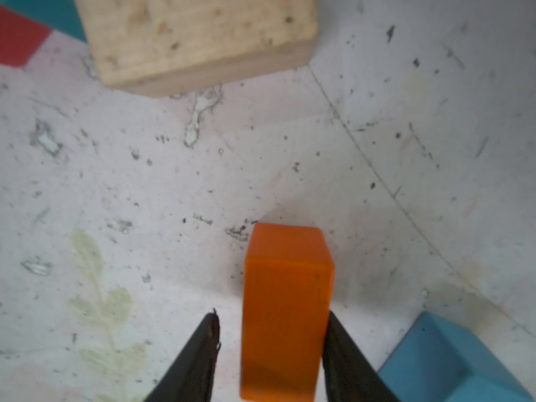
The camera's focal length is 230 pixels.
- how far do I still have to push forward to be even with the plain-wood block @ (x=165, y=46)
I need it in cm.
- 0.5 centimetres.
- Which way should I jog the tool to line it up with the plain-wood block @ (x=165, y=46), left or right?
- Left.
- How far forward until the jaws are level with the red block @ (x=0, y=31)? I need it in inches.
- 1.0 inches.
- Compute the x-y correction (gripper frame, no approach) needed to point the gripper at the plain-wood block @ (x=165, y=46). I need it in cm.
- Left by 2.7 centimetres, then up by 9.4 centimetres.
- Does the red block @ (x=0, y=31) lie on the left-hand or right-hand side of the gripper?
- Left.
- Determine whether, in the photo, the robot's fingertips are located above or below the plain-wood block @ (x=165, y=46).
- Below.
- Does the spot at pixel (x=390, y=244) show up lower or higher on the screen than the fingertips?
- Higher.
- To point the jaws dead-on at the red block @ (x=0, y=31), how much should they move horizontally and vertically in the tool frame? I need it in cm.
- Left by 8.8 centimetres, then up by 10.0 centimetres.
